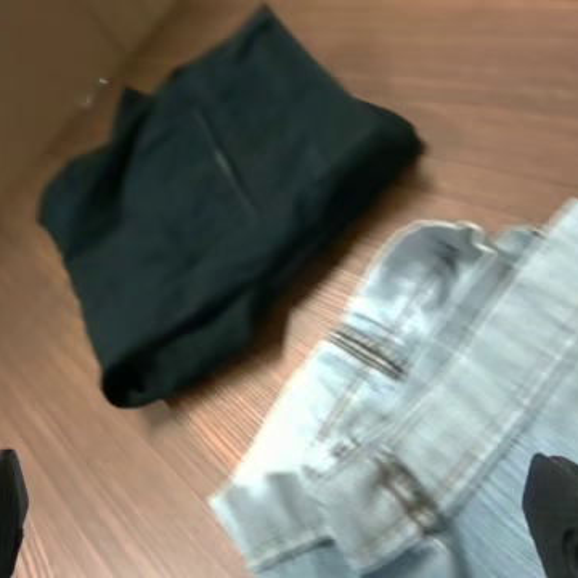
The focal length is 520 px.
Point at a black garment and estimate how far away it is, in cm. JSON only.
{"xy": [251, 158], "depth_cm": 37.2}
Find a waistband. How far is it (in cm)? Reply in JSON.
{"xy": [358, 487], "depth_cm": 18.9}
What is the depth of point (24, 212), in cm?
59.4
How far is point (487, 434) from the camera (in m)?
0.19
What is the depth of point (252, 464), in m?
0.24
